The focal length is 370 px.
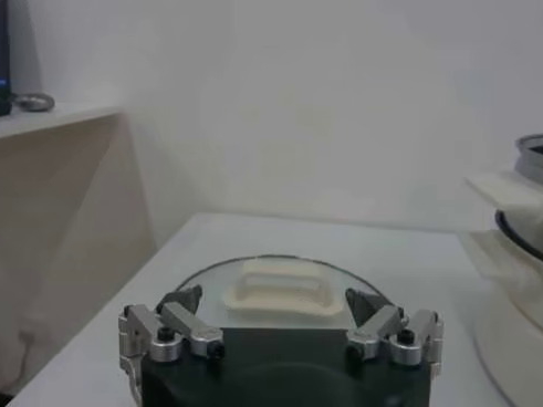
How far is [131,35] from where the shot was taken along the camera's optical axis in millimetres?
663

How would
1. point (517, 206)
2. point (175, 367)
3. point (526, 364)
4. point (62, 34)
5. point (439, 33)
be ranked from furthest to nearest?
point (62, 34) → point (439, 33) → point (526, 364) → point (517, 206) → point (175, 367)

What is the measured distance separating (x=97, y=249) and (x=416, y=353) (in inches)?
32.80

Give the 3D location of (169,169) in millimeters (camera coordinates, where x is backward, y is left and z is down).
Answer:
(-735, 207, -68)

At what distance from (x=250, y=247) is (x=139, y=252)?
343 millimetres

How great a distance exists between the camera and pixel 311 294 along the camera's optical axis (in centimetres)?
41.0

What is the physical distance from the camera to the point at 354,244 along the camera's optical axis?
60.9 cm

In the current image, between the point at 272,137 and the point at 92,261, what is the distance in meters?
0.53

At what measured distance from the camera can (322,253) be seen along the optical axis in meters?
0.58

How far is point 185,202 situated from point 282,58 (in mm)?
342

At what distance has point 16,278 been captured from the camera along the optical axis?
91.2 centimetres

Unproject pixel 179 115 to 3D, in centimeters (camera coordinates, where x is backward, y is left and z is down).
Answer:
(-69.6, 17.7, -16.9)

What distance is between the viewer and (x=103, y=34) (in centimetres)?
67.1

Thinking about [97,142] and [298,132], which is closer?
[298,132]

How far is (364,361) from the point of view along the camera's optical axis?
14.0cm

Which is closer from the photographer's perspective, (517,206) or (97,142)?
(517,206)

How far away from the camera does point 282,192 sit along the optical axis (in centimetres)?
70.7

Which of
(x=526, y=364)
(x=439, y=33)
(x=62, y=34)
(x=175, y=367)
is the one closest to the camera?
(x=175, y=367)

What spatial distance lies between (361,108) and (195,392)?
1.931 ft

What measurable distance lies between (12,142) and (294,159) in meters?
0.62

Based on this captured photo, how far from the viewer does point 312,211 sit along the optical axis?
2.317 feet

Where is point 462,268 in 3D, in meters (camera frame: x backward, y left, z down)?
(-0.547, -0.285, 0.096)

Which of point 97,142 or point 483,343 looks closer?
point 483,343
